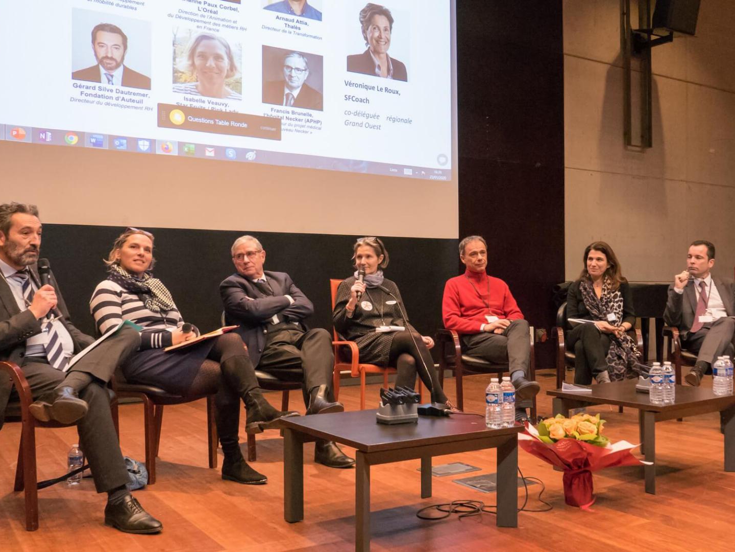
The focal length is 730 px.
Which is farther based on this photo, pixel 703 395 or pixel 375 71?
pixel 375 71

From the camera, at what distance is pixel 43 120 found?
4.11m

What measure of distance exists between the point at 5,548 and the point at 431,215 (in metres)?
4.00

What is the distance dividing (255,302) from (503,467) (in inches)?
58.8

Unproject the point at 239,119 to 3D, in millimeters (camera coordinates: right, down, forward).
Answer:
(-791, -970, 4582)

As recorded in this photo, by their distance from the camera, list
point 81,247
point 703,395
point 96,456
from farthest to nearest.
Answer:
point 81,247 → point 703,395 → point 96,456

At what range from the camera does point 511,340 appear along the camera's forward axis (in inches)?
151

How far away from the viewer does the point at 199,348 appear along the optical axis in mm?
2917

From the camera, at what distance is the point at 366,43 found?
5.02 m

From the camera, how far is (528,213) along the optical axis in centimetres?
635

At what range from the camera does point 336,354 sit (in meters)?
3.73

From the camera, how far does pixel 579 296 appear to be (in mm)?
4290

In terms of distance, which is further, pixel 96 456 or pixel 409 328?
pixel 409 328

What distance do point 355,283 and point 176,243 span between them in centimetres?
160

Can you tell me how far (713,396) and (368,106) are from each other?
297 centimetres

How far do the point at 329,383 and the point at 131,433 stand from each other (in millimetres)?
1302

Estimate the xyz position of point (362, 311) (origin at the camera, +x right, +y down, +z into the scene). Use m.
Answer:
(-0.02, 0.18, 3.73)

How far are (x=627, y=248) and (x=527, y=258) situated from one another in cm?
124

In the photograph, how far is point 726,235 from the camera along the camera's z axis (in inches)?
297

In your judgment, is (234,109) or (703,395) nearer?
(703,395)

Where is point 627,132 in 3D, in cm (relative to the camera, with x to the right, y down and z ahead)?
(247, -137, 688)

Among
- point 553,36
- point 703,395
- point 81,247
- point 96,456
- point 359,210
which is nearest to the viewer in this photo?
point 96,456

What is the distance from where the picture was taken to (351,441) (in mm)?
2042
